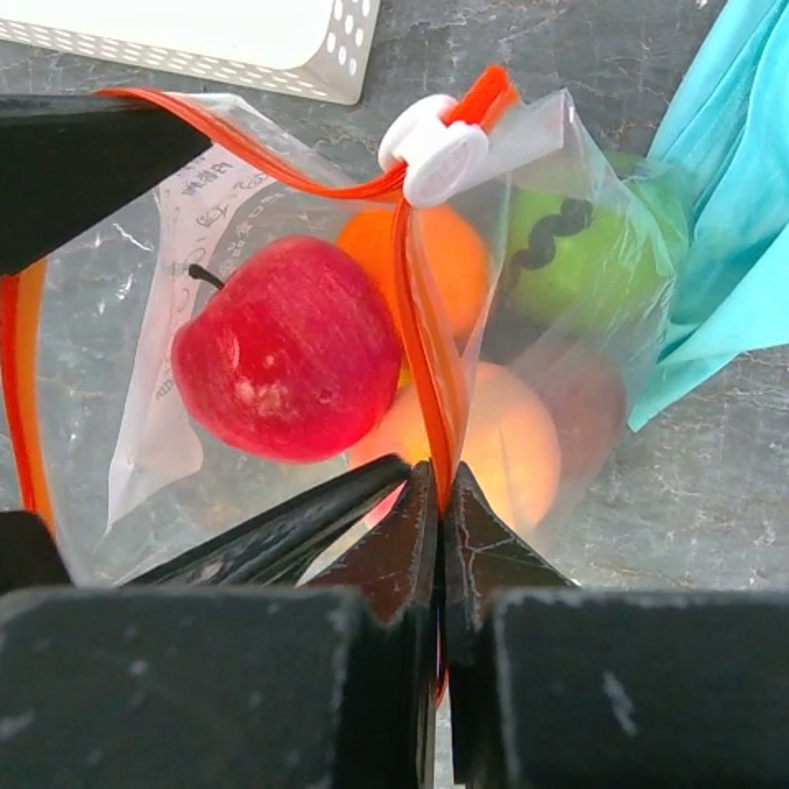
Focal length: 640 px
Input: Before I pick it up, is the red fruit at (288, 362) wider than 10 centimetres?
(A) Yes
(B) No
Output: B
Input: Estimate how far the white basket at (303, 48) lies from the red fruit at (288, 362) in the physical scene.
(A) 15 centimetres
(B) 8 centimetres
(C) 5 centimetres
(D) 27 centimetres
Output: A
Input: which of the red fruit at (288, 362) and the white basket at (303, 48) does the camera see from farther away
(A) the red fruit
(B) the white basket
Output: B
